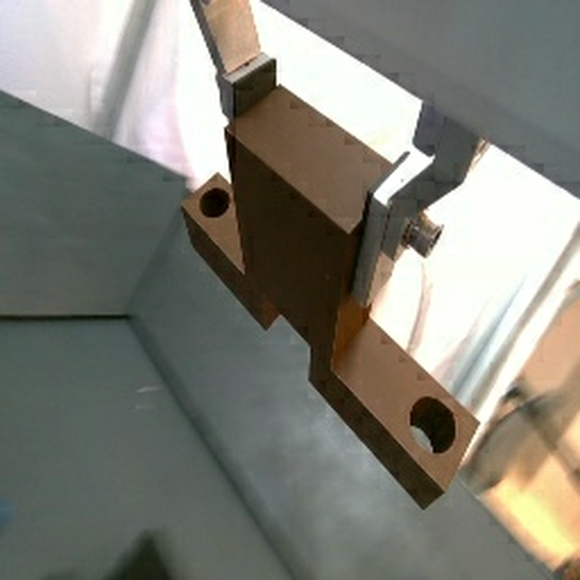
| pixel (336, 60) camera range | 0.66m. |
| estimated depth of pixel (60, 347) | 0.43m. |
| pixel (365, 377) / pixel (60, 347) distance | 0.41m. |
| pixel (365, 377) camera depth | 0.17m. |
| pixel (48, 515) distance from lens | 0.29m. |
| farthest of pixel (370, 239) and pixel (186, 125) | Pixel (186, 125). |
